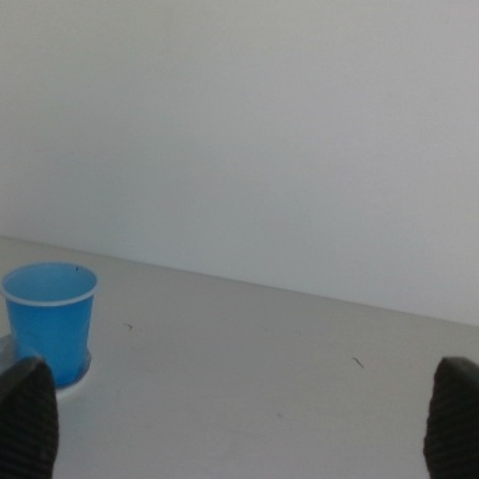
**distance from camera to the cup at pixel <46, 289>? Answer in a sentence.**
In camera coordinates, the cup at pixel <46, 289> has a depth of 46.2 centimeters.

**To get my fingers lined up with the cup at pixel <46, 289>, which way and how far do I move sideways? Answer in a sentence.**
In the left-right direction, the cup at pixel <46, 289> is displaced from the claw by 13.2 centimeters to the left.

